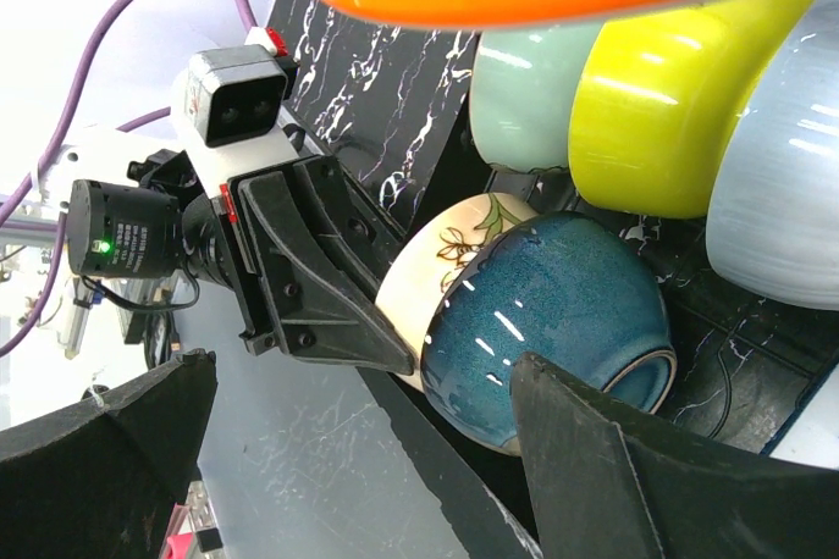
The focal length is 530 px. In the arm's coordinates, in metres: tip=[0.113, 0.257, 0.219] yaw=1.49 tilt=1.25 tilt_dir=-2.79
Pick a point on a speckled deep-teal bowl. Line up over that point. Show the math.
Speckled deep-teal bowl: pixel (540, 324)
Where the gripper would land: (675, 369)
Offset right in the image ≈ 0.000 m
Offset up in the image ≈ 0.017 m
Image right, in the arm's axes = (cos(yaw), sin(yaw)) = (cos(1.49), sin(1.49)) = (0.081, 0.997)
Image up, in the arm's axes = (-sin(yaw), cos(yaw)) = (-0.997, 0.081)
Move = offset right * image right + offset up * image up = 0.000 * (0.081, 0.997) + 0.017 * (-0.997, 0.081) = (-0.017, 0.001) m
New position = tip + move = (0.113, 0.257) + (-0.017, 0.001) = (0.096, 0.258) m
Length of the move = sqrt((-0.017)^2 + 0.001^2) = 0.017 m
Lined up to begin with (within 0.02 m)? 0.017 < 0.02, so yes
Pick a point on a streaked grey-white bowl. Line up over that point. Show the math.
Streaked grey-white bowl: pixel (809, 206)
Where the gripper would land: (675, 369)
Offset right in the image ≈ 0.088 m
Offset up in the image ≈ 0.040 m
Image right, in the arm's axes = (cos(yaw), sin(yaw)) = (cos(1.49), sin(1.49)) = (0.081, 0.997)
Image up, in the arm's axes = (-sin(yaw), cos(yaw)) = (-0.997, 0.081)
Move = offset right * image right + offset up * image up = 0.088 * (0.081, 0.997) + 0.040 * (-0.997, 0.081) = (-0.033, 0.091) m
New position = tip + move = (0.113, 0.257) + (-0.033, 0.091) = (0.080, 0.348) m
Length of the move = sqrt((-0.033)^2 + 0.091^2) = 0.097 m
Lined up to begin with (within 0.02 m)? 0.097 >= 0.02, so no
